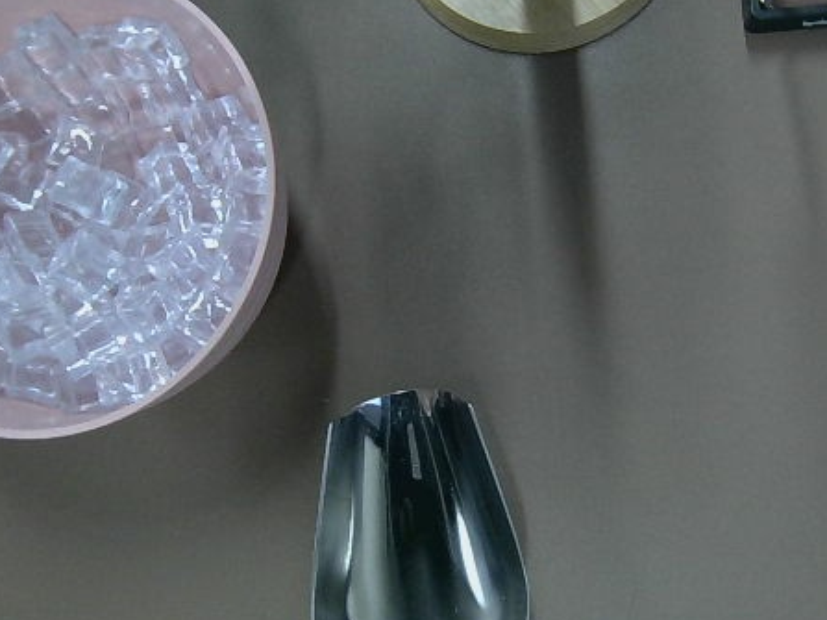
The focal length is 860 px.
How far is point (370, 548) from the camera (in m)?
0.39
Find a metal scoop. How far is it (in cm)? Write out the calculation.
Pixel: (420, 595)
Endpoints: (313, 592), (528, 592)
Size in the image = 528 − 313 = 215 px
Real size ≈ 9.7 cm
Distance = focal length × real size / size in the image = 860 × 9.7 / 215 = 38.8 cm
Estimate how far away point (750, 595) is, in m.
0.40
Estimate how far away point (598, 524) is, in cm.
41.0
